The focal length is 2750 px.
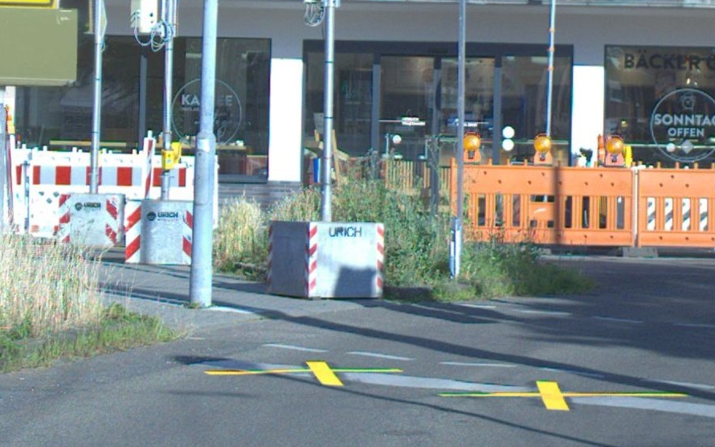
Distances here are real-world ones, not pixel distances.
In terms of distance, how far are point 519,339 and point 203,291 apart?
462 cm

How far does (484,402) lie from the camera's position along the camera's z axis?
50.7 feet

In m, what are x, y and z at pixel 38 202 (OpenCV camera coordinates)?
(-3.78, -0.25, 32.51)

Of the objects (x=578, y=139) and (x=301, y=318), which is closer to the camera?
(x=301, y=318)

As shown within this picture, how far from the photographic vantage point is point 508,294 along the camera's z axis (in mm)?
23401

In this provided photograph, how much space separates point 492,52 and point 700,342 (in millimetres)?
18823

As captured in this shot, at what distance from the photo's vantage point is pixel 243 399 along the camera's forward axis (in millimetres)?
15334

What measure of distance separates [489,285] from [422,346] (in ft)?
15.0

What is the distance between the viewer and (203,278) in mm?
25389

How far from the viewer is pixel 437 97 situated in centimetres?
4329

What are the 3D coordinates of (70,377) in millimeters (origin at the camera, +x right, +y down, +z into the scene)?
(-1717, 912, 16431)

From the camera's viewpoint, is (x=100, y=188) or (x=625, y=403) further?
(x=100, y=188)

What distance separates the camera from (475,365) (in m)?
17.8

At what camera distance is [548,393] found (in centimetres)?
1609

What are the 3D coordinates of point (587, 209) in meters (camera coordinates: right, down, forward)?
(2.68, -0.16, 32.30)

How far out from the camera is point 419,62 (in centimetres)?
4330

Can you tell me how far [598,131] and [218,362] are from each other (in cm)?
2153

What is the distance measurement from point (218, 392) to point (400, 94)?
2334cm

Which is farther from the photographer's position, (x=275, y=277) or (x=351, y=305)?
(x=275, y=277)

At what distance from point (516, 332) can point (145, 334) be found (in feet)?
11.1

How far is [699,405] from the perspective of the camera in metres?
15.8

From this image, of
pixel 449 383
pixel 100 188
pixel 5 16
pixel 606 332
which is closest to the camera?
pixel 449 383

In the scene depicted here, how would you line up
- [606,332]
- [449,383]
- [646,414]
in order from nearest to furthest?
[646,414]
[449,383]
[606,332]
